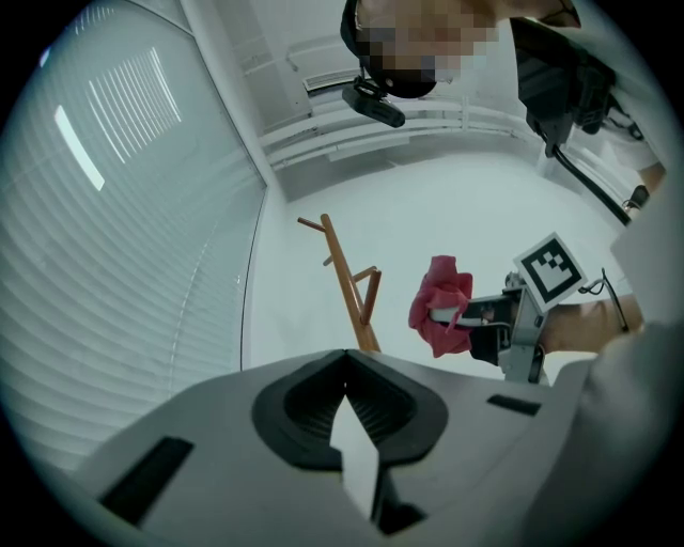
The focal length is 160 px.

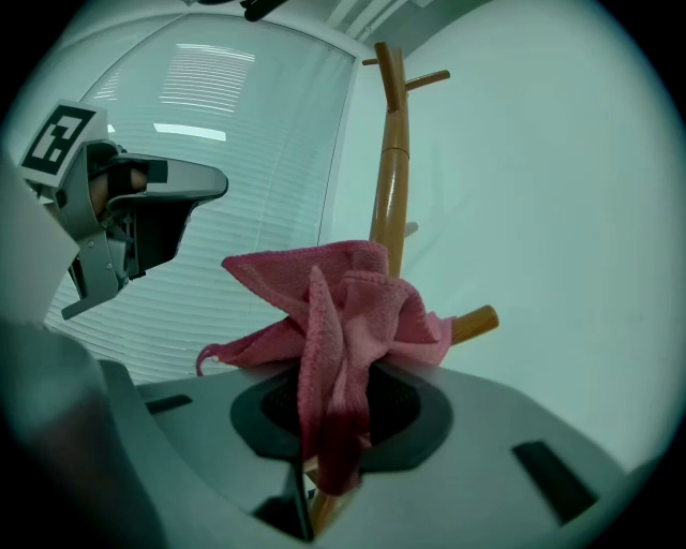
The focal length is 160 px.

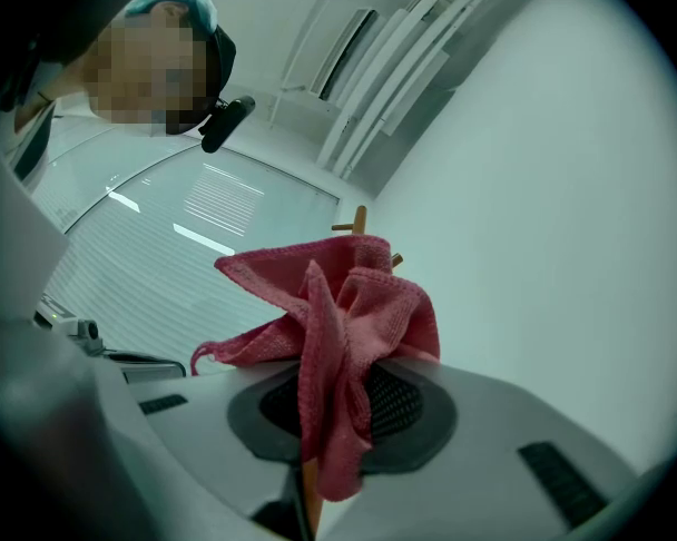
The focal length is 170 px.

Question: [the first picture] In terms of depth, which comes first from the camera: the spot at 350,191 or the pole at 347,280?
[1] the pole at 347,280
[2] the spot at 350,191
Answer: 1

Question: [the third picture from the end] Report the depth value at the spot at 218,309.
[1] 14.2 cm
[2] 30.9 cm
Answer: 2

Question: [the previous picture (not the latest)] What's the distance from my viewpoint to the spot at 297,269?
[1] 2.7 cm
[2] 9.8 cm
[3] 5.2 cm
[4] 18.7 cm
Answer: 2

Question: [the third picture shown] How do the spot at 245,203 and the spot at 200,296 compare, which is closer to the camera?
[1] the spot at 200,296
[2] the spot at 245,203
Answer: 1

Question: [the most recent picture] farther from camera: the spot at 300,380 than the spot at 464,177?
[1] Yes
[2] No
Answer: 2

